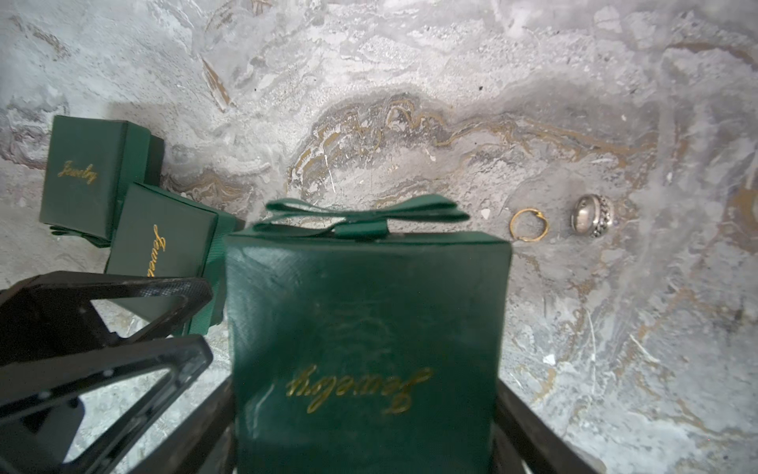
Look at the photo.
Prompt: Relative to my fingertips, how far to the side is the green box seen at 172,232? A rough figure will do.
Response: Left 13 cm.

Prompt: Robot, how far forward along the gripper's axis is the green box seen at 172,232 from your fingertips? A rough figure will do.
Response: 10 cm.

